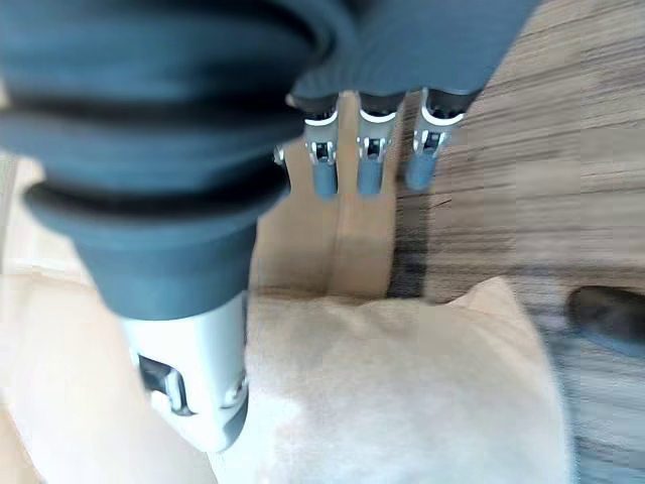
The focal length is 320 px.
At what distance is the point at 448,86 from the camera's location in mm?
79

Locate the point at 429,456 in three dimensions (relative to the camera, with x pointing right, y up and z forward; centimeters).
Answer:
(7.3, -12.0, 19.3)

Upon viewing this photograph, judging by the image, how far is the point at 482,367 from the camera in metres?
0.267

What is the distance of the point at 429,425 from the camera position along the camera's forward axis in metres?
0.202

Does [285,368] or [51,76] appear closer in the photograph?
[51,76]

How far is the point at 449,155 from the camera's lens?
20.56 inches

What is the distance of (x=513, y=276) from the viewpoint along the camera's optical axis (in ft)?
1.438

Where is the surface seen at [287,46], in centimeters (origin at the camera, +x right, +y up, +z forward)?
(-0.3, 3.4, 5.1)

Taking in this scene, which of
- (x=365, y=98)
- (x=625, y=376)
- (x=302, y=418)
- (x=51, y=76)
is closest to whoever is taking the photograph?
(x=51, y=76)

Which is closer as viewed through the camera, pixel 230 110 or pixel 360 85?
pixel 230 110

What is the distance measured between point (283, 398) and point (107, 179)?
15.9 cm

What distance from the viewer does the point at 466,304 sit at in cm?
41.9

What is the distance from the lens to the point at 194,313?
0.202 feet

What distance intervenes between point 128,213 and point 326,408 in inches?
6.40

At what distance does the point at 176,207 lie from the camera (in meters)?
0.047

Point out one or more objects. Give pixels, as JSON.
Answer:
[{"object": "cushion", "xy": [404, 383]}]

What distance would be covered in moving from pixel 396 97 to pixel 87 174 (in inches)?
4.56

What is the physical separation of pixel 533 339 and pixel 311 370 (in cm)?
30.9
